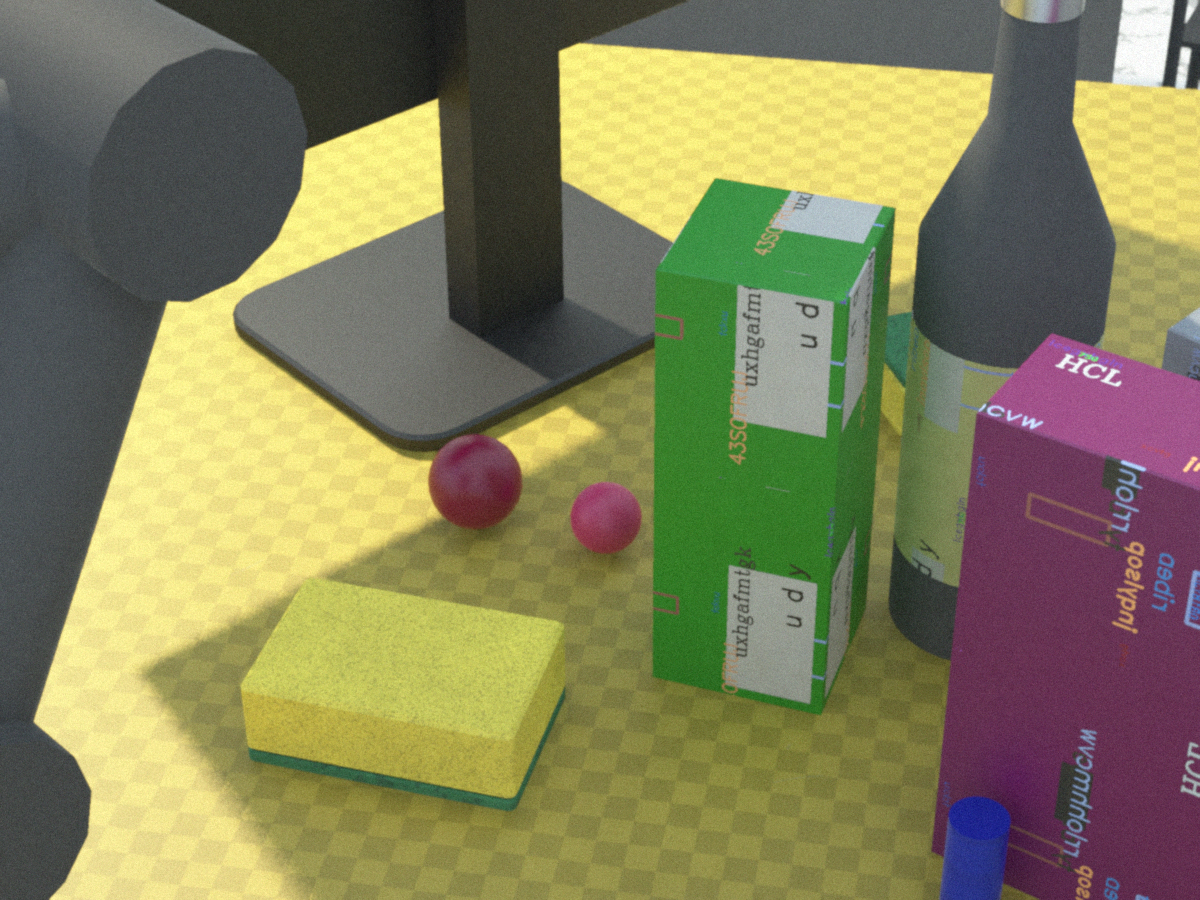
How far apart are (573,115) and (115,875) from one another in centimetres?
63.7

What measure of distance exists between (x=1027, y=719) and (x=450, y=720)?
0.724 feet

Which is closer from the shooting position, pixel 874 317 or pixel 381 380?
pixel 874 317

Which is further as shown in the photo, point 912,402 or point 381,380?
point 381,380

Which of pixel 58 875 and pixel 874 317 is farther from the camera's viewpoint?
pixel 874 317

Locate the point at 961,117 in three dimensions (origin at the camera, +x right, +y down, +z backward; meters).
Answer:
(0.212, -0.195, -1.405)

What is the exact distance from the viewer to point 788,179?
1.346 m

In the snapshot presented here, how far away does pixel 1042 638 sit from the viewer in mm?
832

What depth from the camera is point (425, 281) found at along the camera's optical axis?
1241 millimetres

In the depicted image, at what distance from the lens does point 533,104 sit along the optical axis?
1149 mm

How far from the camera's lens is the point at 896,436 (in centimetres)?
114.3

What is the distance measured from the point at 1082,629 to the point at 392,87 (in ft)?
1.510

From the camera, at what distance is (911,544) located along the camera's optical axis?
995 mm

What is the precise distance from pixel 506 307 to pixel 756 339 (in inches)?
12.99

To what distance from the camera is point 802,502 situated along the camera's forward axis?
3.029 ft

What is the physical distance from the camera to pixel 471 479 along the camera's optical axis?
1058 mm

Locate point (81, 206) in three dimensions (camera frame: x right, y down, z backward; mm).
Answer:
(-143, -67, -662)
